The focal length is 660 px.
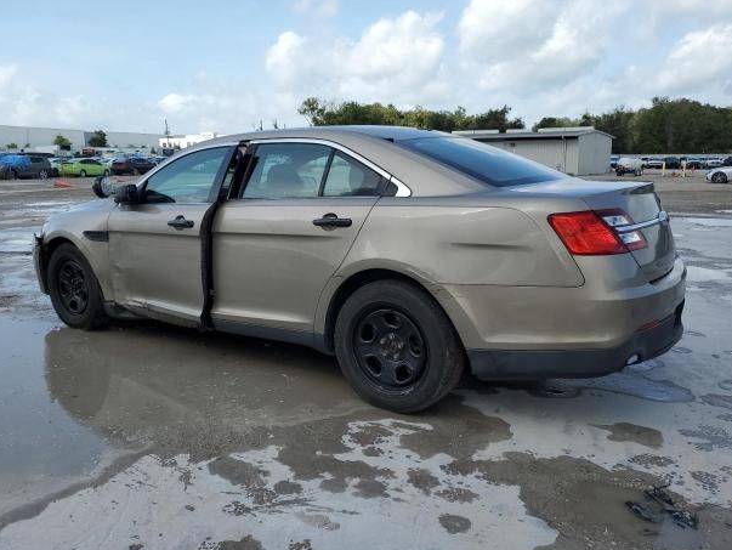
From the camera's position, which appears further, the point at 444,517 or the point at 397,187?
the point at 397,187

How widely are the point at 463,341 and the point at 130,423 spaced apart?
6.24 ft

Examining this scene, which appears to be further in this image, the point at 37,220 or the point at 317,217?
the point at 37,220

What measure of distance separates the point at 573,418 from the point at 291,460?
161 cm

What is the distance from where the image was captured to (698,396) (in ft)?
13.1

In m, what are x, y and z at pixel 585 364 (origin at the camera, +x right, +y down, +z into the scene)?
(1.08, 0.44, 3.27)

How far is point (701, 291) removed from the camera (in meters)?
6.80

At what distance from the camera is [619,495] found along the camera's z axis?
2908 millimetres

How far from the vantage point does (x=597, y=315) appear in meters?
3.17

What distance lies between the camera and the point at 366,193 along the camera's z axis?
382 centimetres

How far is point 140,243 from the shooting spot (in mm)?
4878

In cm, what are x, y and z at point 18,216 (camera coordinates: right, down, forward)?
(-861, -145, 1637)

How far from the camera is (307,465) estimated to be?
126 inches

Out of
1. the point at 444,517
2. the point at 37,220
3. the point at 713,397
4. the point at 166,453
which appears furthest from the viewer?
the point at 37,220

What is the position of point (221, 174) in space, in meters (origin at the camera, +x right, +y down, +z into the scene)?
(-0.99, -0.69, 4.53)

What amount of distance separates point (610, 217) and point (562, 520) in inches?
57.3

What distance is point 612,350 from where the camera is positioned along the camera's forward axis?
3212 millimetres

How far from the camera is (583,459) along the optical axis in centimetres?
324

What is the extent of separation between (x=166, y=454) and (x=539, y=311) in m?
1.99

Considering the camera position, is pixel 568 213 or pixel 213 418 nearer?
pixel 568 213

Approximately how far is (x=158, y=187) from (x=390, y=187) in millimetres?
2086

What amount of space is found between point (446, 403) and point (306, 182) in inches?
62.9

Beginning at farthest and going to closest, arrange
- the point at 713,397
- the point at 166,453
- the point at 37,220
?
the point at 37,220 → the point at 713,397 → the point at 166,453
